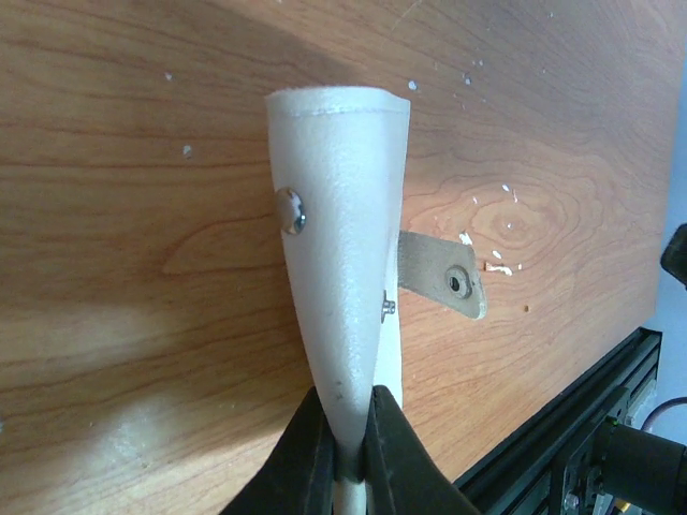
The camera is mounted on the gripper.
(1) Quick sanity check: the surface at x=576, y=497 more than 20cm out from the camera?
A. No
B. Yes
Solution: B. Yes
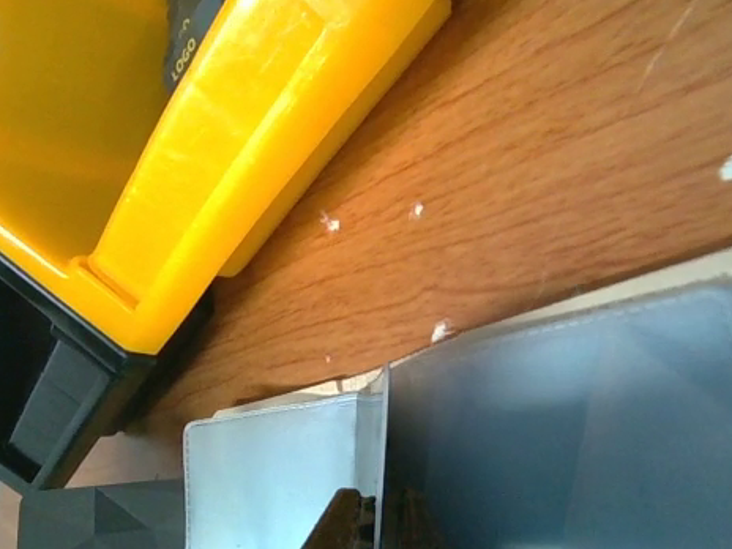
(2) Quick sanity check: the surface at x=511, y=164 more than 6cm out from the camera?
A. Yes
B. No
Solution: A. Yes
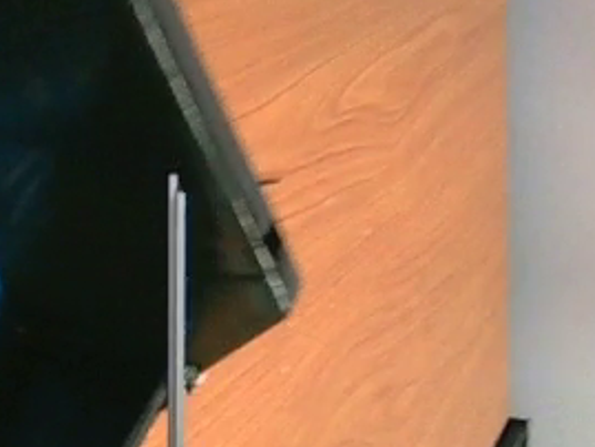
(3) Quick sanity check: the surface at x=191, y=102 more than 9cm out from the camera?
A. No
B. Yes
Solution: B. Yes
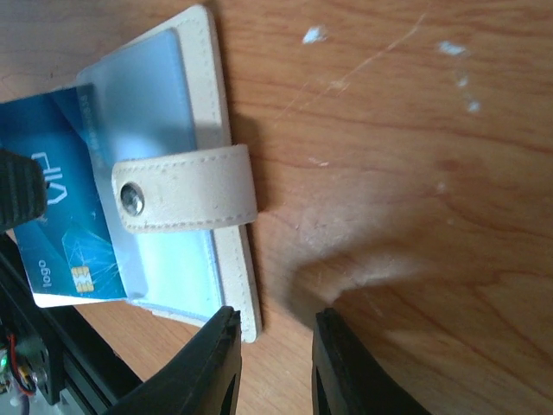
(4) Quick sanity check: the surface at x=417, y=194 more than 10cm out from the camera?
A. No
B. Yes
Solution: A. No
